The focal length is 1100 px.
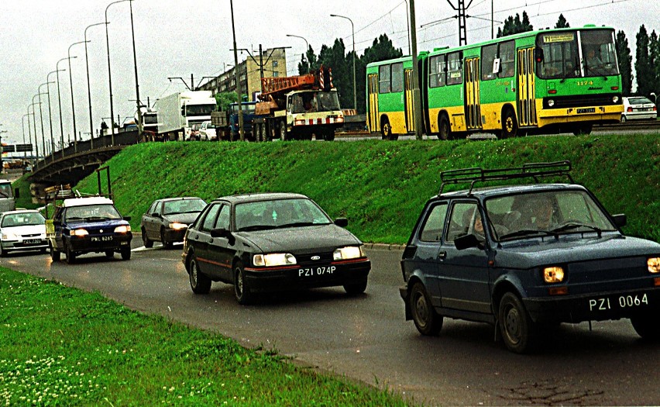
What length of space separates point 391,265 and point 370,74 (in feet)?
78.2

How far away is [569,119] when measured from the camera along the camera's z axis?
3103 centimetres

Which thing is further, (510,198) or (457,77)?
(457,77)

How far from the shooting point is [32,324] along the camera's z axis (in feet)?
44.9

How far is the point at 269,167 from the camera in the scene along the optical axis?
161ft

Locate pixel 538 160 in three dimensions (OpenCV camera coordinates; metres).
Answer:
(5.31, -1.10, 28.09)

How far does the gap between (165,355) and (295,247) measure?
4575 millimetres

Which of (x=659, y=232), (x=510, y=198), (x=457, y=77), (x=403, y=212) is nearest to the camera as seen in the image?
(x=510, y=198)

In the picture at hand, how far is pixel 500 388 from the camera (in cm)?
791

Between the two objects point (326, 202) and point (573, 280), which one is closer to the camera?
point (573, 280)

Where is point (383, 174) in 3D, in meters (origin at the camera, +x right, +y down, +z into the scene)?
(1.74, -0.95, 35.78)

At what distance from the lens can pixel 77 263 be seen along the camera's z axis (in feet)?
96.2

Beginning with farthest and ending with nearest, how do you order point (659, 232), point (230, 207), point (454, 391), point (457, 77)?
point (457, 77), point (659, 232), point (230, 207), point (454, 391)

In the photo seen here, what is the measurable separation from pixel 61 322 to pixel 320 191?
25.6 m

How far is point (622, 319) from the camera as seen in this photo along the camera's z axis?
36.1 ft

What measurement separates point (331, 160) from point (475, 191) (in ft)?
105

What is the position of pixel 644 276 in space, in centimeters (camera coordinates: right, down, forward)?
(254, 59, 893)

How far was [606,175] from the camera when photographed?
970 inches

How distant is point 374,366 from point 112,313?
579cm

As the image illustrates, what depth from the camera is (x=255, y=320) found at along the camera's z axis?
43.6 feet

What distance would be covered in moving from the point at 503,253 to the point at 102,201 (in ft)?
72.5

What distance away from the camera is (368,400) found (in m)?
7.32

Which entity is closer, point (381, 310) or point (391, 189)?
point (381, 310)
